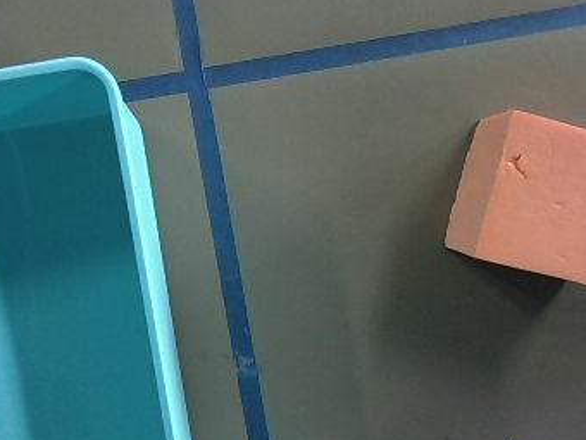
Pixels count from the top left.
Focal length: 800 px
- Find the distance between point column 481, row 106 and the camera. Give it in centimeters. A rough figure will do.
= 37
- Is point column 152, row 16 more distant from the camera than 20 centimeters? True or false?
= true
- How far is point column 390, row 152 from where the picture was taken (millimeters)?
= 374
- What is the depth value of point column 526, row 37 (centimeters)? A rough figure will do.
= 37
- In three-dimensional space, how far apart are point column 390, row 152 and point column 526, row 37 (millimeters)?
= 83
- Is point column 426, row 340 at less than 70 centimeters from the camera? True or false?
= true
